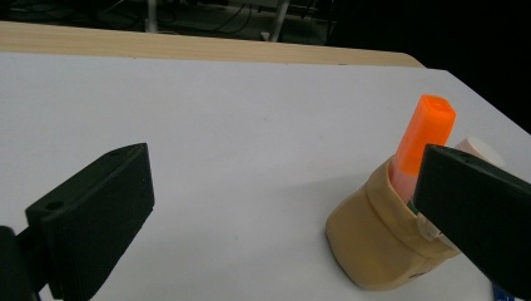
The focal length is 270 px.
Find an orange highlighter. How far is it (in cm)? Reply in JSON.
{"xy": [428, 129], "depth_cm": 14.3}
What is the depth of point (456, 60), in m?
0.871
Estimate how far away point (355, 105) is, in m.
0.366
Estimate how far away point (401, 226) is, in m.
0.156
